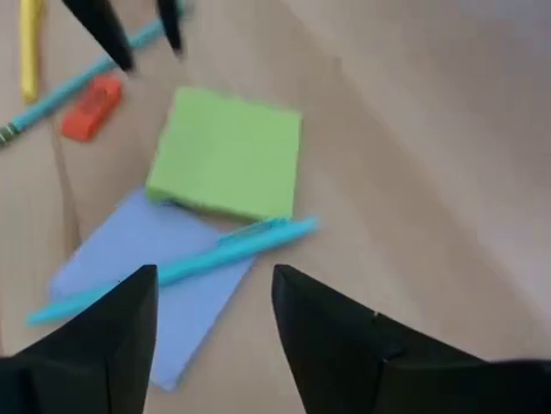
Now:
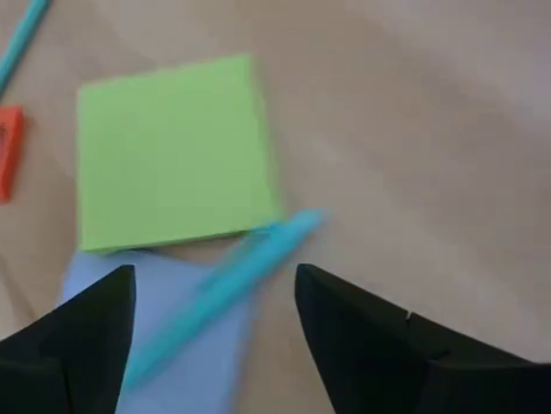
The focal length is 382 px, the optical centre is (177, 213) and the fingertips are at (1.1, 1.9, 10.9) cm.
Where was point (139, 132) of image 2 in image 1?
[213, 132]
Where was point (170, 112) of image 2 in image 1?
[240, 128]
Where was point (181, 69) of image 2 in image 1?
[256, 106]
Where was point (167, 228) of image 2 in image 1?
[211, 195]
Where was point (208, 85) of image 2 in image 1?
[270, 122]
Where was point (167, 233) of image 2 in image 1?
[211, 198]
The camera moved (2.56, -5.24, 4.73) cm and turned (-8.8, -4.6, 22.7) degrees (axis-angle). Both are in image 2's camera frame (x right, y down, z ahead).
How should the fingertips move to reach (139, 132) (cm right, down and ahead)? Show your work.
In image 1: (213, 132)
Lens distortion: small
With the camera's turn undone = (213, 132) rotated by (8.8, 4.6, -22.7) degrees = (198, 54)
Shift in y = 54 - 132 = -78 px
Pixels from centre = 54 - 213 = -159 px
Depth = (focal length * move down - pixels from centre * move ahead) / shift = (382 * (-5.24) - (-159) * 4.73) / (-78) = (-2001.68 - (-752.07)) / (-78) = -1249.61 / (-78) = 16.0 cm
Right of the camera = (x - centre x) * depth / focal length = (139 - 177) * 16.0 / 382 = -1.6 cm
Down from the camera = (y - centre y) * depth / focal length = (132 - 213) * 16.0 / 382 = -3.4 cm
Offset = (right, down, depth) - fingertips = (-1.6, -3.4, 16.0) - (1.1, 1.9, 10.9) = (-2.7, -5.3, 5.1) cm
Between the fingers? no
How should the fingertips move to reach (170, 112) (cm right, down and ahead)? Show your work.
In image 1: (240, 128)
Lens distortion: small
With the camera's turn undone = (240, 128) rotated by (8.8, 4.6, -22.7) degrees = (223, 38)
Shift in y = 38 - 112 = -74 px
Pixels from centre = 38 - 213 = -175 px
Depth = (focal length * move down - pixels from centre * move ahead) / shift = (382 * (-5.24) - (-175) * 4.73) / (-74) = (-2001.68 - (-827.75)) / (-74) = -1173.93 / (-74) = 15.9 cm
Right of the camera = (x - centre x) * depth / focal length = (170 - 177) * 15.9 / 382 = -0.3 cm
Down from the camera = (y - centre y) * depth / focal length = (112 - 213) * 15.9 / 382 = -4.2 cm
Offset = (right, down, depth) - fingertips = (-0.3, -4.2, 15.9) - (1.1, 1.9, 10.9) = (-1.4, -6.1, 5.0) cm
Between the fingers? no
